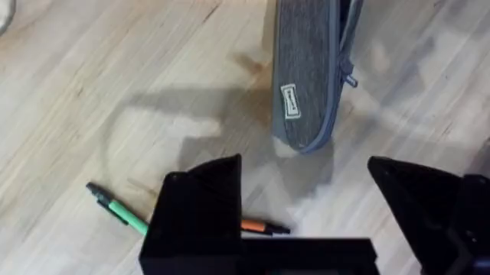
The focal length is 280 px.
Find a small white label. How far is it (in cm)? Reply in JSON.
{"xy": [288, 88], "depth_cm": 30.1}
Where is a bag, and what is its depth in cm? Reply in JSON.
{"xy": [315, 22], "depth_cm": 26.3}
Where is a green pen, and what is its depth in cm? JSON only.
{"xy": [106, 201], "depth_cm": 31.2}
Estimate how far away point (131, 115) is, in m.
0.321
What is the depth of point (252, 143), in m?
0.342
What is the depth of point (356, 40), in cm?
35.7
